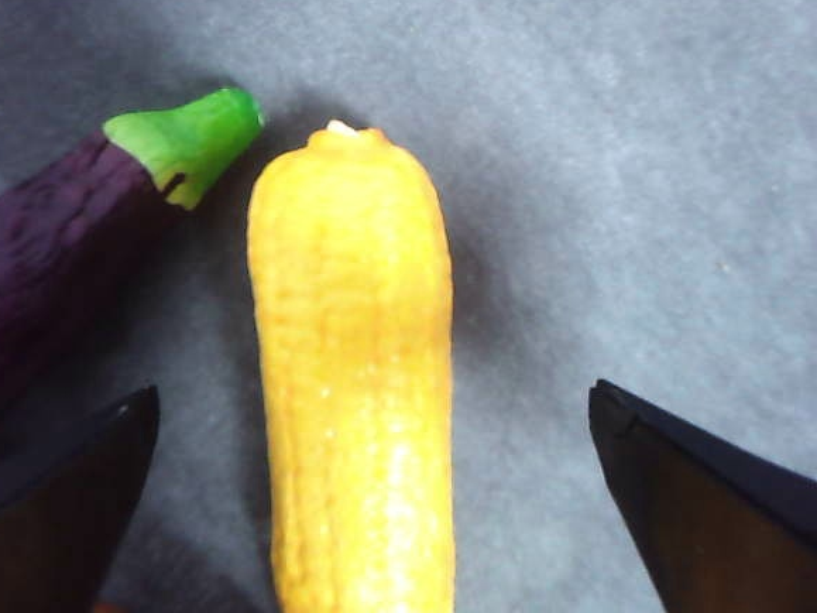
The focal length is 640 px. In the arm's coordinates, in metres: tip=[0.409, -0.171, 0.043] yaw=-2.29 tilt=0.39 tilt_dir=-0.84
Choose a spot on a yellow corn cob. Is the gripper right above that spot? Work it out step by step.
Yellow corn cob: pixel (354, 373)
Spot straight below the gripper: (375, 404)
Offset right in the picture ~ -0.004 m
Offset up in the picture ~ 0.007 m
Picture right, in the arm's axes = (cos(yaw), sin(yaw)) = (cos(-2.29), sin(-2.29)) = (-0.659, -0.752)
Picture up, in the arm's axes = (-sin(yaw), cos(yaw)) = (0.752, -0.659)
Move = offset right * picture right + offset up * picture up = -0.004 * (-0.659, -0.752) + 0.007 * (0.752, -0.659) = (0.008, -0.002) m
Goal = tip + move = (0.409, -0.171) + (0.008, -0.002) = (0.417, -0.173) m
Length of the move = sqrt(0.008**2 + (-0.002)**2) = 0.008 m
Lined up (within 0.02 m)? 0.008 < 0.02, so yes
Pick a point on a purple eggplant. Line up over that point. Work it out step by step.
Purple eggplant: pixel (41, 262)
Spot straight below the gripper: (375, 404)
Offset right in the picture ~ -0.067 m
Offset up in the picture ~ 0.030 m
Picture right, in the arm's axes = (cos(yaw), sin(yaw)) = (cos(-2.29), sin(-2.29)) = (-0.659, -0.752)
Picture up, in the arm's axes = (-sin(yaw), cos(yaw)) = (0.752, -0.659)
Move = offset right * picture right + offset up * picture up = -0.067 * (-0.659, -0.752) + 0.030 * (0.752, -0.659) = (0.067, 0.031) m
Goal = tip + move = (0.409, -0.171) + (0.067, 0.031) = (0.476, -0.140) m
Length of the move = sqrt(0.067**2 + 0.031**2) = 0.074 m
Lined up already (within 0.02 m)? 0.074 >= 0.02, so no
